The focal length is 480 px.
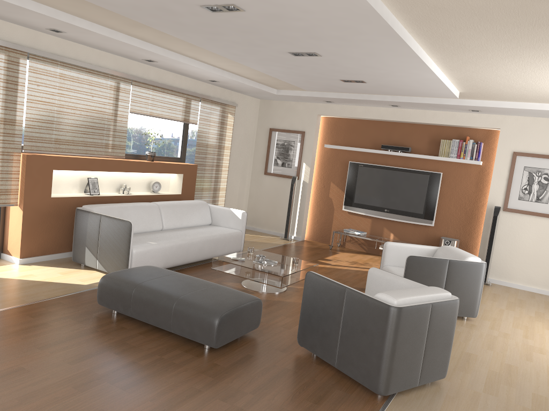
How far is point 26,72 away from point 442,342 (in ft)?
15.6

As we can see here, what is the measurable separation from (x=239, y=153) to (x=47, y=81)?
13.2 feet

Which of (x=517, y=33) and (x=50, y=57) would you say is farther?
(x=50, y=57)

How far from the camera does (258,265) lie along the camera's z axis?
5233 mm

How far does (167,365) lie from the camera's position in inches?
130

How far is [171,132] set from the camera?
7450 mm

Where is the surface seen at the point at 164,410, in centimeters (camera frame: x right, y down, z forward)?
(-64, 118, 274)

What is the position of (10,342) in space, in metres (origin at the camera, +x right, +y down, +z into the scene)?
(-1.85, 0.97, 3.34)

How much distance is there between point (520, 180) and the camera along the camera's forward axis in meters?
6.96

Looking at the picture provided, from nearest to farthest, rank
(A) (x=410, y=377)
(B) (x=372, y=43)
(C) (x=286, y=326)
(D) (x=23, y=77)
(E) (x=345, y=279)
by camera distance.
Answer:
(A) (x=410, y=377)
(B) (x=372, y=43)
(C) (x=286, y=326)
(D) (x=23, y=77)
(E) (x=345, y=279)

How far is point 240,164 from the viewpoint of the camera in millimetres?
8843

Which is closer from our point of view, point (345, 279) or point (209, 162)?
point (345, 279)

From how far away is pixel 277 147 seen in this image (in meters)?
8.90

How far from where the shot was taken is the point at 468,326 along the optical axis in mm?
4976

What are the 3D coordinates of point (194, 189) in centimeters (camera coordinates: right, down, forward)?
(-128, -26, 762)

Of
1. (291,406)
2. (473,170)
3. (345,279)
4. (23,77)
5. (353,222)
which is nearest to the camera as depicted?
(291,406)

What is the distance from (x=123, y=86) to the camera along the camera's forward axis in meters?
6.13

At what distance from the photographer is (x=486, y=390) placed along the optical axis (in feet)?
11.5

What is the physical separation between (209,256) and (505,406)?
386 cm

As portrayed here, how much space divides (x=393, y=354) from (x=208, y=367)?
1.27 meters

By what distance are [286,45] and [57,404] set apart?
329 centimetres

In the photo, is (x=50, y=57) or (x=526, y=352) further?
(x=50, y=57)

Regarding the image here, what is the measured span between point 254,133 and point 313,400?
6598mm
